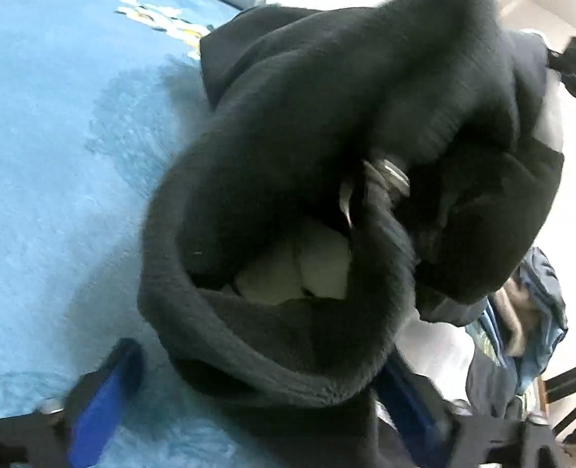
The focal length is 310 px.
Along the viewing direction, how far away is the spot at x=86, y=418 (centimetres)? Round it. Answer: ~6 centimetres
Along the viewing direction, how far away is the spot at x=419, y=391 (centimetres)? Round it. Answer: ~8 centimetres
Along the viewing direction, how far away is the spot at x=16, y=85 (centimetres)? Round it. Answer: ~14 centimetres
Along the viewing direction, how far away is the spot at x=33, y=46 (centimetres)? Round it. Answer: ~16 centimetres
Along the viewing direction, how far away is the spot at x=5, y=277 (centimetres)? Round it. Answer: ~10 centimetres
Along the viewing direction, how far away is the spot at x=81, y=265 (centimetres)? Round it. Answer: ~13 centimetres
